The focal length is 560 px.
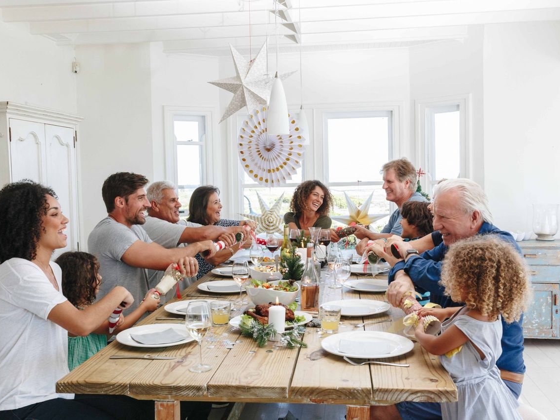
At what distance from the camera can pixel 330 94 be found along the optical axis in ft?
20.3

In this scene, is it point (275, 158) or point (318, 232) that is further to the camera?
point (275, 158)

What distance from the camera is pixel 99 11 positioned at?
4593 mm

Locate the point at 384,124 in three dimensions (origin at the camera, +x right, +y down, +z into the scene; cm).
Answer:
(117, -97, 634)

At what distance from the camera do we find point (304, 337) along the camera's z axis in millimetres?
1991

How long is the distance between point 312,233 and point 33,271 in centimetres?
181

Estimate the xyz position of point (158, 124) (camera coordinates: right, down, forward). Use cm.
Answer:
(-127, -89, 582)

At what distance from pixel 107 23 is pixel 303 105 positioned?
2.20 meters

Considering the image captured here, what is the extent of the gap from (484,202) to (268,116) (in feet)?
4.18

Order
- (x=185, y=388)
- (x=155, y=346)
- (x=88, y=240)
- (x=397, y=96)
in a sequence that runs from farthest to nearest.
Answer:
(x=397, y=96), (x=88, y=240), (x=155, y=346), (x=185, y=388)

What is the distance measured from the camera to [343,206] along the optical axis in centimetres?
652

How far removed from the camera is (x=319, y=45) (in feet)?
19.1

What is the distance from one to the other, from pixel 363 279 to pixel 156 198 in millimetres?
1595

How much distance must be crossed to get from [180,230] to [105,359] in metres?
1.72

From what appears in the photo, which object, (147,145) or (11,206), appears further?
(147,145)

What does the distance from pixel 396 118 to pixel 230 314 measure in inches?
170

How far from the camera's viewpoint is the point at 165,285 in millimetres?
2293

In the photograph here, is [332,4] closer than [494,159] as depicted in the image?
Yes

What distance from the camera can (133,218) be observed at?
295cm

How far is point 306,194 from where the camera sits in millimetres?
4632

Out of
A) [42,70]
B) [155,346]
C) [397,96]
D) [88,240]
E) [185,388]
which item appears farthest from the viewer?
[397,96]

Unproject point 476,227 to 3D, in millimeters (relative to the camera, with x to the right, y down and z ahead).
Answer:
(776, 71, 2233)

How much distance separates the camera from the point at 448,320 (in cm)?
193
